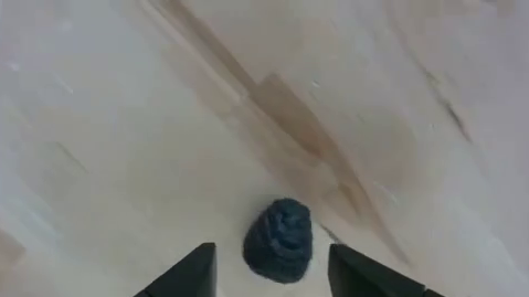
Input: is the small dark bumpy berry located at (277, 252) over 5cm wide
Output: No.
Input: i need the depth for the small dark bumpy berry located at (277, 252)
Output: Somewhere near 12cm.
